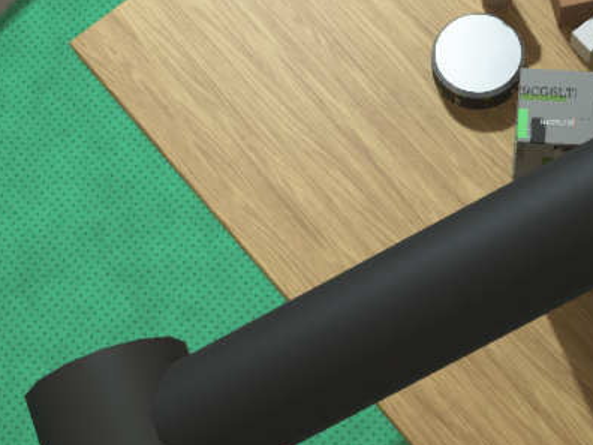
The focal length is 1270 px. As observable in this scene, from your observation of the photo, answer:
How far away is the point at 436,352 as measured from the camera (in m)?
0.603

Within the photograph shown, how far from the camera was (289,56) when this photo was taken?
1188mm

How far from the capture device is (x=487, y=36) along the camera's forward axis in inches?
44.50

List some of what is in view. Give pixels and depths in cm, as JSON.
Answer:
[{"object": "can", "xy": [478, 60], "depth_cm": 112.4}, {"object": "block", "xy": [590, 39], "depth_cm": 112.6}]

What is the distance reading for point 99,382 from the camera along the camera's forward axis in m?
0.628

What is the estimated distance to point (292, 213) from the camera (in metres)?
1.138

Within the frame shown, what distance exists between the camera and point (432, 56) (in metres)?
1.135

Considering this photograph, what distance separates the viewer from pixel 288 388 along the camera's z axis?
0.608 metres

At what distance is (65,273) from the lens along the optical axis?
200.9 cm
